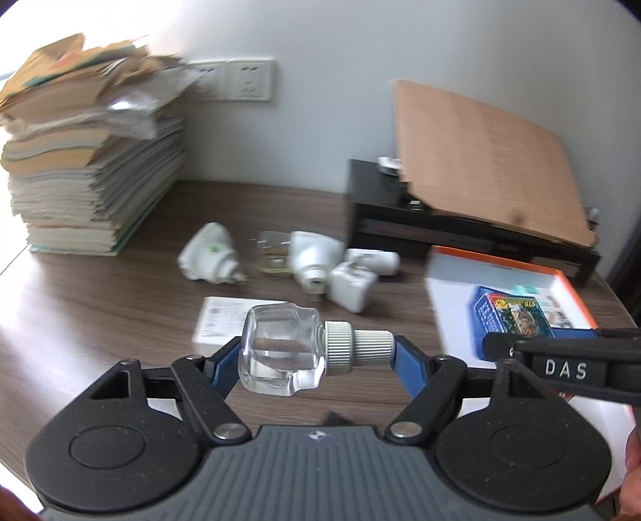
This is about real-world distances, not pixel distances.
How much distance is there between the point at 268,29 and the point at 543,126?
22.03 inches

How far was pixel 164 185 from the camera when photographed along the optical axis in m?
0.463

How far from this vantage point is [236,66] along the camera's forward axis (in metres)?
0.416

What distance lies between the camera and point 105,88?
20.3cm

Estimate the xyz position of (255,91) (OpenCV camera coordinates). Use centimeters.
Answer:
(-11.4, -32.2, 44.8)

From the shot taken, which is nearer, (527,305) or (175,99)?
(527,305)

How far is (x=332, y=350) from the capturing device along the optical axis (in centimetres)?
12.6

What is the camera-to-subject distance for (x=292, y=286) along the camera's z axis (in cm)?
33.3

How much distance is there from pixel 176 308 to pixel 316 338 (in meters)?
0.215

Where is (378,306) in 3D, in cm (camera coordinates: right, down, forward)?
(6.4, 3.6, 32.1)

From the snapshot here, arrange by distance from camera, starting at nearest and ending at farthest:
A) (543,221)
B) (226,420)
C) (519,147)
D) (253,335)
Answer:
(226,420) → (253,335) → (543,221) → (519,147)

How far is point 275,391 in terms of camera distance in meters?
0.118

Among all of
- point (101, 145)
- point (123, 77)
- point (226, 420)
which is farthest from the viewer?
point (101, 145)

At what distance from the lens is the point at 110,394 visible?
71 mm

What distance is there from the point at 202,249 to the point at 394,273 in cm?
22.2

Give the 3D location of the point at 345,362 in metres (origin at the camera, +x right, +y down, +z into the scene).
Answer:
(0.011, 0.038, 0.126)

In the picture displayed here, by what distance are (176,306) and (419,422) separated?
0.925 feet

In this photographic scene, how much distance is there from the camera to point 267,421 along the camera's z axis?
207 mm

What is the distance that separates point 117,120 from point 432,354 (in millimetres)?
402

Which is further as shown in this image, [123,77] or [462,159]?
[462,159]

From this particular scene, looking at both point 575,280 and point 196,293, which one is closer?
point 196,293

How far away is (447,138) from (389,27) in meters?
0.224

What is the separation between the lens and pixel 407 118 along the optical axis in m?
0.393
